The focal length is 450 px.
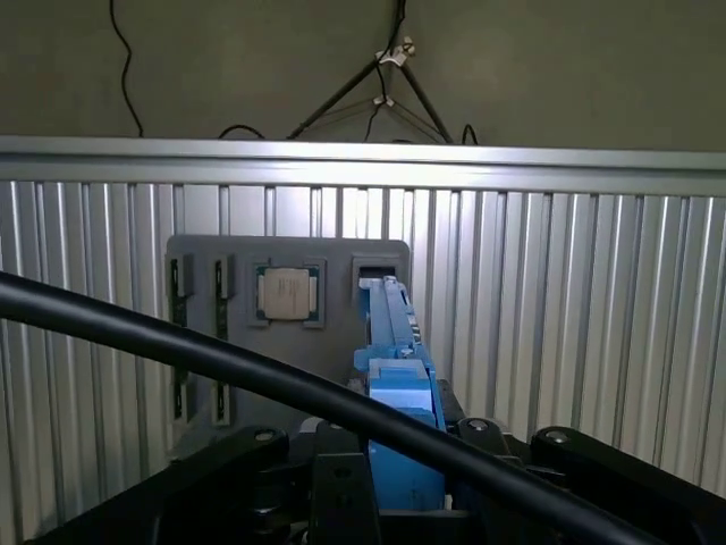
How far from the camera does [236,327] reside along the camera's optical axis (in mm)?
388

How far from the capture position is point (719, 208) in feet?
1.291

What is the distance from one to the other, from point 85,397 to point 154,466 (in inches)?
3.49

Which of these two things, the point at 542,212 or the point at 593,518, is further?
the point at 542,212

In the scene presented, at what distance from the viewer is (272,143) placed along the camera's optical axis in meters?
0.381

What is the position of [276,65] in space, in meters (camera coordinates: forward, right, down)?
(1.197, -0.233, -0.571)

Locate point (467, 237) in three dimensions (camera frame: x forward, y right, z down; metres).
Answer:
(0.392, 0.092, -0.035)

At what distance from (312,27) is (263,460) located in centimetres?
131.0

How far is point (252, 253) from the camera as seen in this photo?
38.0 cm

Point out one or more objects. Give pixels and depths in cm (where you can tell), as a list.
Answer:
- black cable [170, 341]
- square silver chip [286, 293]: 37.3 cm

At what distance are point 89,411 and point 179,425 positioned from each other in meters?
0.090

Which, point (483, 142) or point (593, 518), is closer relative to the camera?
point (593, 518)

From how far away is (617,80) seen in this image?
4.048ft

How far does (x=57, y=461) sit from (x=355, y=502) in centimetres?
46.1

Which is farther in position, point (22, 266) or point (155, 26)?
point (155, 26)

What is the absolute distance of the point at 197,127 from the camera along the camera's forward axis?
1.201 m

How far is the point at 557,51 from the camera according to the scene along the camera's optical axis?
1225 millimetres

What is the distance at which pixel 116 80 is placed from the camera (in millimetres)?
1192
